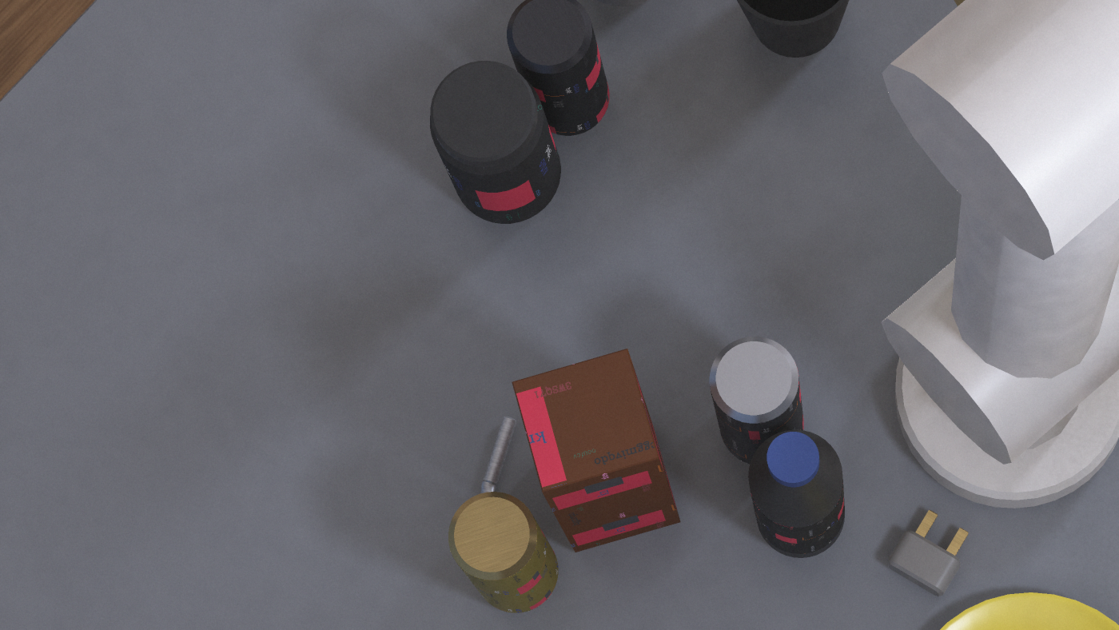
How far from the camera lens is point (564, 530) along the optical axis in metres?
1.885

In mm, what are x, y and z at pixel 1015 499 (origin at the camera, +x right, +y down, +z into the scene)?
(280, 113, 1909)

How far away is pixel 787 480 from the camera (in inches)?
69.98

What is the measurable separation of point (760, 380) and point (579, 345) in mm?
188

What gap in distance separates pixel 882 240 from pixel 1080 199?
68.4 centimetres

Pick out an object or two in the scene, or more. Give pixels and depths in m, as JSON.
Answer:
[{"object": "can", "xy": [503, 552], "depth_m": 1.828}]

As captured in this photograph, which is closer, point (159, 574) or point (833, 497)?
point (833, 497)

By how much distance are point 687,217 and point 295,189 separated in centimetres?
25.9

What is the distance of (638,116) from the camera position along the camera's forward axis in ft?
6.651

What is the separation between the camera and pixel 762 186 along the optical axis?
200.7cm

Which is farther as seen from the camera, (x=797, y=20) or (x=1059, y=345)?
(x=797, y=20)

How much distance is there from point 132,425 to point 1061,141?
0.878 meters

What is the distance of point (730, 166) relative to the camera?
201.2cm

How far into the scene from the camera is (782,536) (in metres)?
1.883

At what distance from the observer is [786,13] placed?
203.0cm

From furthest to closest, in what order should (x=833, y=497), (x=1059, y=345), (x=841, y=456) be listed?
1. (x=841, y=456)
2. (x=833, y=497)
3. (x=1059, y=345)

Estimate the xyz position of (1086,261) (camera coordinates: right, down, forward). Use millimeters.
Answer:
(254, -26, 1500)

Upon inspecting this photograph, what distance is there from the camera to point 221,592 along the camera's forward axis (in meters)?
1.976
